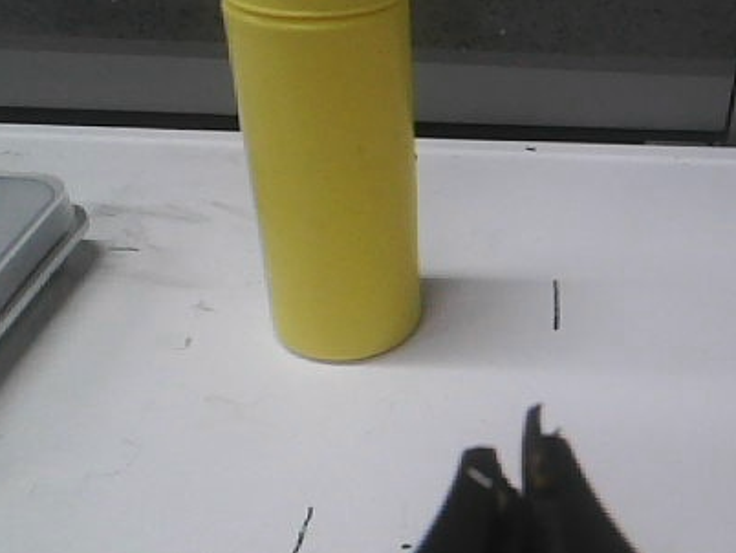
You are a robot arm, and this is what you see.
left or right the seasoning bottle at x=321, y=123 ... left
